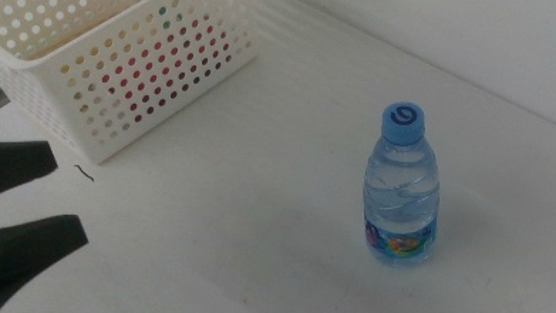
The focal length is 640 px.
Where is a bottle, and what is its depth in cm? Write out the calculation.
Position in the image: (401, 170)
Edges: (364, 184), (438, 184)
Size in pixels = 438 - 364 = 74 px
True size ≈ 5.9 cm
Depth = focal length · true size / size in pixels = 640 · 5.9 / 74 = 51.0 cm
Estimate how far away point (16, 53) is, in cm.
68.6
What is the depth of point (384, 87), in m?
0.721
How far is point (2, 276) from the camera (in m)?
0.339
